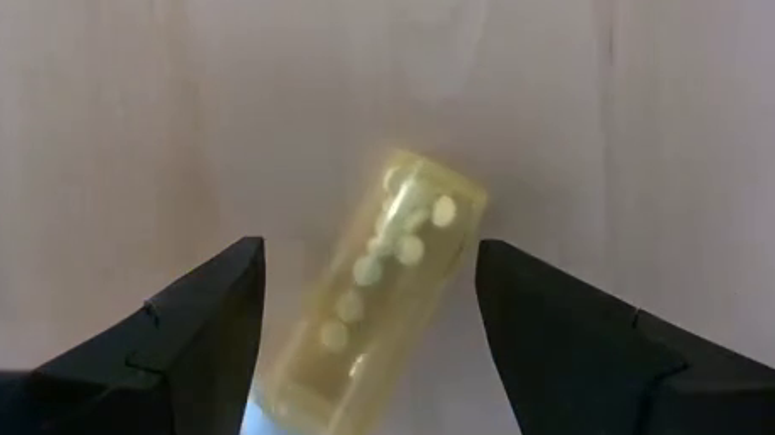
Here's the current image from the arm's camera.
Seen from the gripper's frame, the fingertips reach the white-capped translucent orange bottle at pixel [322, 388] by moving 0.012 meters to the left, 0.025 meters down and 0.007 meters back.
